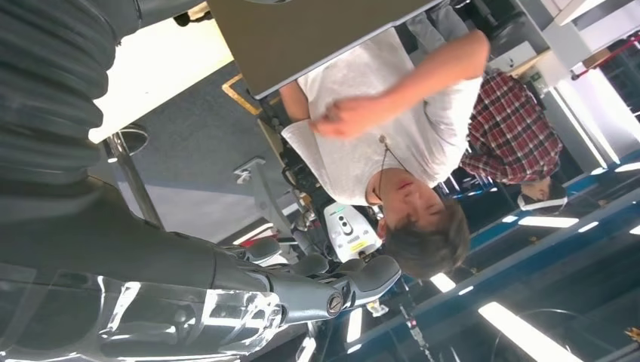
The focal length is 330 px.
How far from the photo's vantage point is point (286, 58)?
0.26 meters

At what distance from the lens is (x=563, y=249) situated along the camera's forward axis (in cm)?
344.0

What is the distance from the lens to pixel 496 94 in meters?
1.92

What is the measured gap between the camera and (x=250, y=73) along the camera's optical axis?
266 millimetres

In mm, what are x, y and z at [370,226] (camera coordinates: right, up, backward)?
(317, -254, -1991)

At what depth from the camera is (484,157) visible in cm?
203.3

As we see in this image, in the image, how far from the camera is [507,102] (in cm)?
190.1

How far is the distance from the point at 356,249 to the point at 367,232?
0.12 meters

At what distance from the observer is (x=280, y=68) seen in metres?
0.26

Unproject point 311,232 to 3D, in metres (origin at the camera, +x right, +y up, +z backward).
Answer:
(-0.053, -0.327, -2.242)

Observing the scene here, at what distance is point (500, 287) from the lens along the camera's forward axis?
3482 mm

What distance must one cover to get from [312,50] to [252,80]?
53mm

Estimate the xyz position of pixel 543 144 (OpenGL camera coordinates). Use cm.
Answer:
(130.9, 23.9, -188.3)

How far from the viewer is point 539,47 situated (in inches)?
91.91
